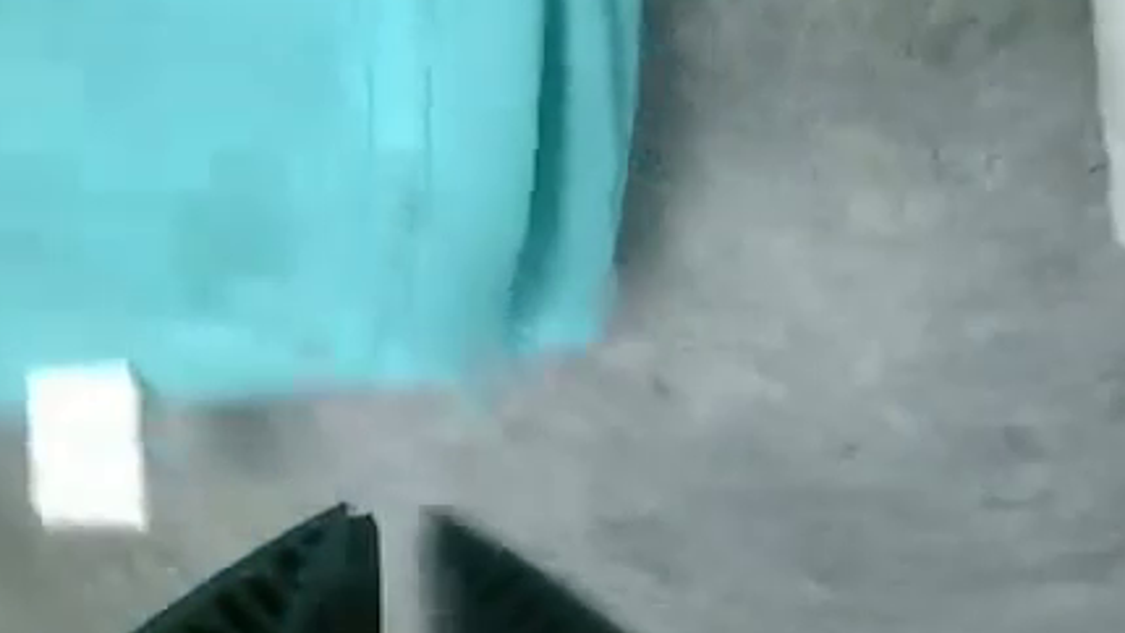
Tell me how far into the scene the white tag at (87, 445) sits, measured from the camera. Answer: 0.183m.
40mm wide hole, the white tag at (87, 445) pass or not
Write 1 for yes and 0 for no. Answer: 1
